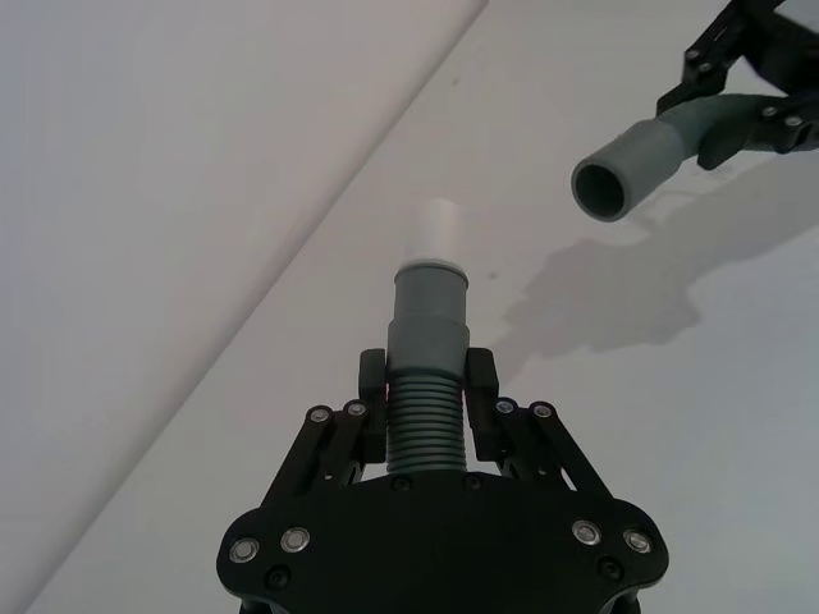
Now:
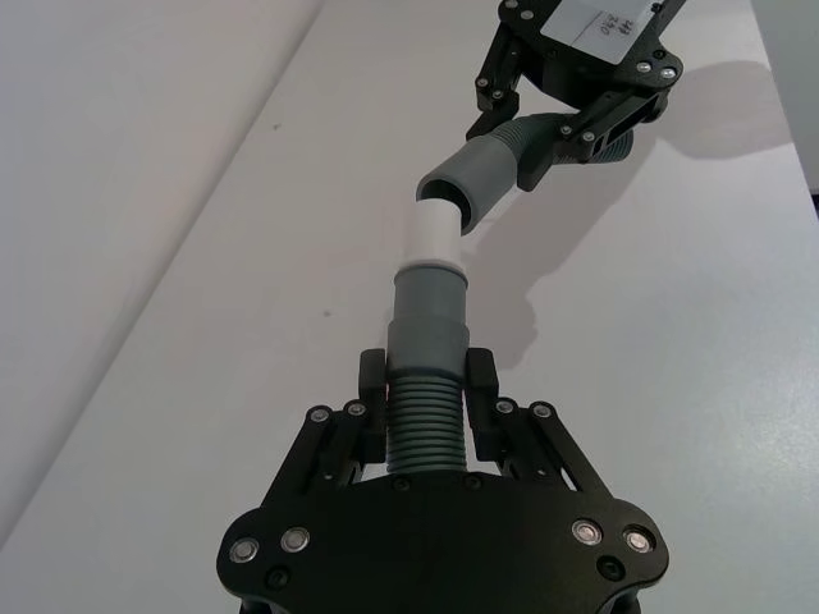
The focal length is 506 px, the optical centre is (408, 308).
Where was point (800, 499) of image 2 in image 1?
out of view
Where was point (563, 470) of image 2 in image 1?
on the gripper
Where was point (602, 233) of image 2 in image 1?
out of view
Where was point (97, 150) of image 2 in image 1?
[298, 79]
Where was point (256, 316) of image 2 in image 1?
hidden
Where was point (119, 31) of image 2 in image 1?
out of view
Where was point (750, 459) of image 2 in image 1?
out of view
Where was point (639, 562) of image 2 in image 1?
on the gripper
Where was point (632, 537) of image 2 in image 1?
on the gripper
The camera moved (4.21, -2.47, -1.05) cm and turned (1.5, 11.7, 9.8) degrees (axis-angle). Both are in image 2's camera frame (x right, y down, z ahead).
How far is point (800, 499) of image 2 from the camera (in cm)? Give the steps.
Same point in image 1: out of view, so can't triangulate
Depth by eye ≈ 23.1 cm
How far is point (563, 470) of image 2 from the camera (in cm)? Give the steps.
Same point in image 1: it moves with the camera, so can't triangulate
Depth by eye ≈ 12.8 cm
